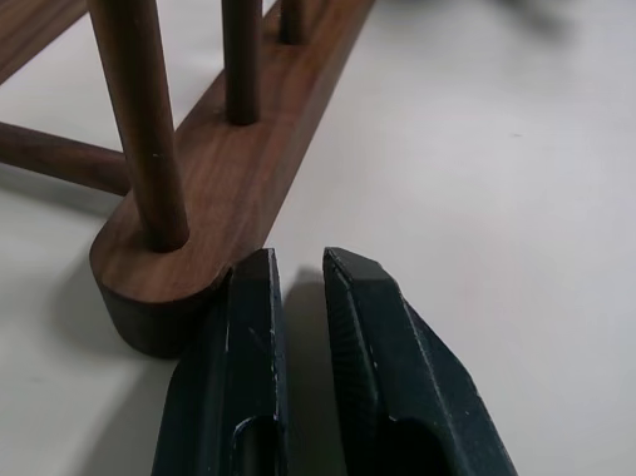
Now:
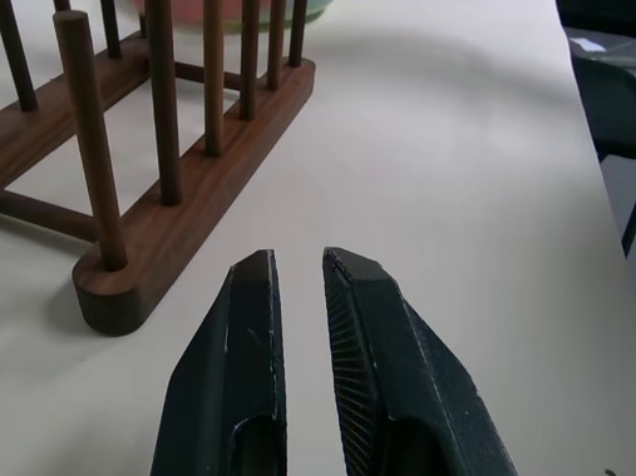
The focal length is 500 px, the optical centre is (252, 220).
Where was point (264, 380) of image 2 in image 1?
on the gripper
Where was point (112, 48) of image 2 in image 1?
out of view
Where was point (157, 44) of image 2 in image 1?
out of view
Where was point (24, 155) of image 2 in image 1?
out of view
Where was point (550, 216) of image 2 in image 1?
out of view
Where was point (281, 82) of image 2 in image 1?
out of view
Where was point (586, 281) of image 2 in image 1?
out of view
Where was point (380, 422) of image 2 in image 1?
on the gripper
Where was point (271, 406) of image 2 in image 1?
on the gripper
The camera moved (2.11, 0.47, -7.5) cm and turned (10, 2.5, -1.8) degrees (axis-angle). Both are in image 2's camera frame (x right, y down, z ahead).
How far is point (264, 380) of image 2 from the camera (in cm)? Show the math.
In image 1: it moves with the camera, so can't triangulate
Depth ≈ 6.2 cm
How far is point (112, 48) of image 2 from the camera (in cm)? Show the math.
In image 1: out of view, so can't triangulate
Depth ≈ 28.8 cm
